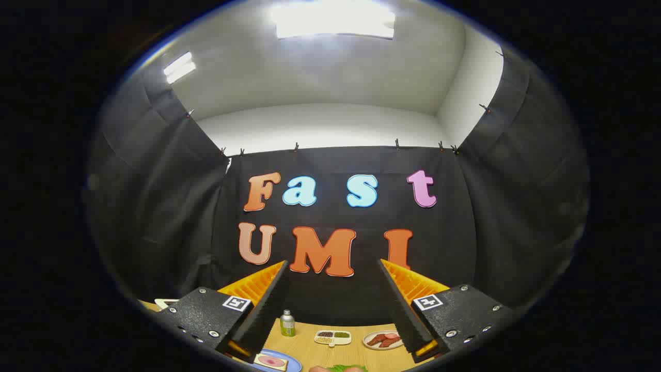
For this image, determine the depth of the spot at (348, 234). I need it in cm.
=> 89.1cm, roughly.
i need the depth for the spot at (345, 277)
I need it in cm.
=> Its depth is about 78.8cm.
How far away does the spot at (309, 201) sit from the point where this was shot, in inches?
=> It's about 40.8in away.
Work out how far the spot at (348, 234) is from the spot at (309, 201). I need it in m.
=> About 0.336m, straight-line.
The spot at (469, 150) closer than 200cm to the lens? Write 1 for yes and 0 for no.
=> 1
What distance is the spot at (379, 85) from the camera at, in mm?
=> 1896mm or so.
